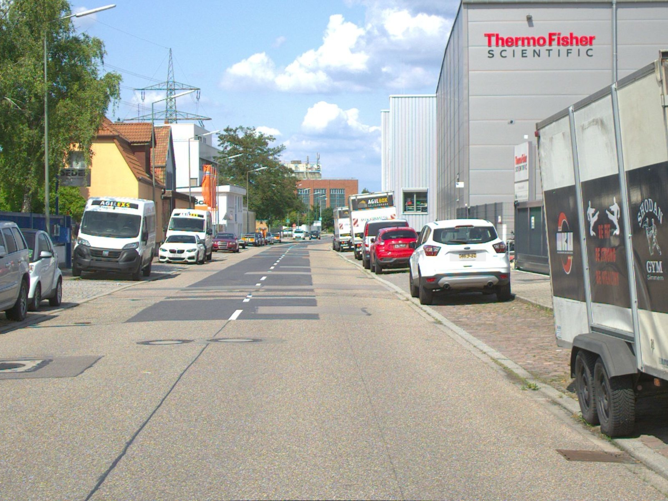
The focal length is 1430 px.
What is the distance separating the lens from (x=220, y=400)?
12856 millimetres

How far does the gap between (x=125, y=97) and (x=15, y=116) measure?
9.45 metres

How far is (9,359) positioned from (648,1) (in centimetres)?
4532

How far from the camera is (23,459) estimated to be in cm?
988

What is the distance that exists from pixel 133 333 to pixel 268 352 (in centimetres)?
424

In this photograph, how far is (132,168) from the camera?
242 feet

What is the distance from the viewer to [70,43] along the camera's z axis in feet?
160

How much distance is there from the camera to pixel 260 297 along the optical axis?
31.6 meters

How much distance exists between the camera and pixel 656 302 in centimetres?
1039

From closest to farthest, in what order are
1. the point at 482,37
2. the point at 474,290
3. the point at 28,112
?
1. the point at 474,290
2. the point at 28,112
3. the point at 482,37

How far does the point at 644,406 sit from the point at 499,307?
667 inches

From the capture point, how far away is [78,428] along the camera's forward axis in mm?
11171

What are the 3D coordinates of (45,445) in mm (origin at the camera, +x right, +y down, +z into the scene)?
(-2105, 1417, 10432)

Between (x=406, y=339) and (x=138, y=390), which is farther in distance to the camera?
(x=406, y=339)

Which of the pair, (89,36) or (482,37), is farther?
(482,37)

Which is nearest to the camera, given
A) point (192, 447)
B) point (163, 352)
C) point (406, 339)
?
point (192, 447)

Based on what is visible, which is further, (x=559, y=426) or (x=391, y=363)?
(x=391, y=363)

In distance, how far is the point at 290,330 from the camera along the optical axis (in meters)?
21.3

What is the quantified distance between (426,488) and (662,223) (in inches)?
92.3

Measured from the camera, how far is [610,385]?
11.0 m

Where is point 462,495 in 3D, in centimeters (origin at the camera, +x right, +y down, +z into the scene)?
(77, 146, 856)

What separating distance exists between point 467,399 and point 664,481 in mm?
4249

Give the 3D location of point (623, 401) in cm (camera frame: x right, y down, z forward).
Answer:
(214, 111, 1061)
